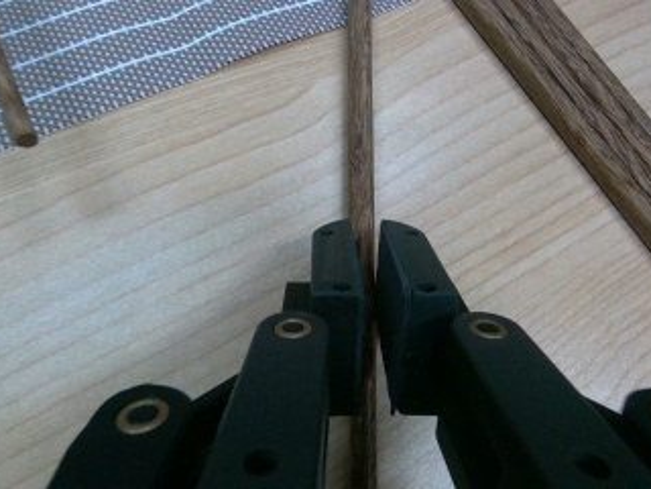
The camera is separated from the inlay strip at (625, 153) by 0.130 m.
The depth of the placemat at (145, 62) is 0.129 m.
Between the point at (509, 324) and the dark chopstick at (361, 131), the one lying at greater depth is the dark chopstick at (361, 131).
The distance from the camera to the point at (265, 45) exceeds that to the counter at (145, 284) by 0.026 m.
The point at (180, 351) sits 0.102 m from the camera.
